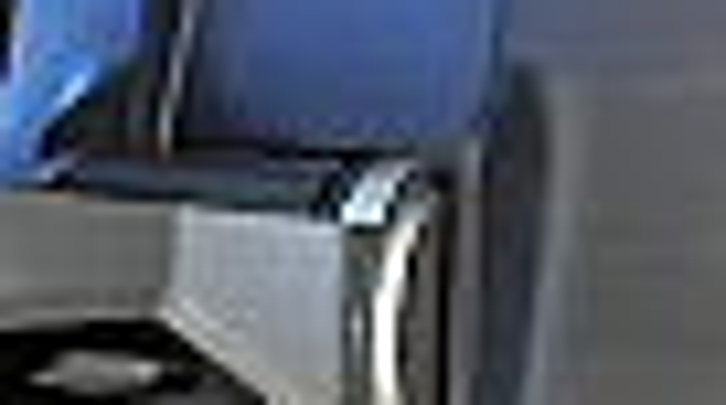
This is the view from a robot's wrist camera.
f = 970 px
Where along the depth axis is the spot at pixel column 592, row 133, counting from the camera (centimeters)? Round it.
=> It's about 46 centimeters away.
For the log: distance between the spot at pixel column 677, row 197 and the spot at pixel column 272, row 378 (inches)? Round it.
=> The distance is about 8 inches.
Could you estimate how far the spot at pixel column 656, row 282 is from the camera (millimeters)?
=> That's 438 millimeters.
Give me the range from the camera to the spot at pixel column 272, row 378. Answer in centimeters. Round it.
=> Its depth is about 36 centimeters.
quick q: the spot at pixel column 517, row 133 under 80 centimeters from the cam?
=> yes
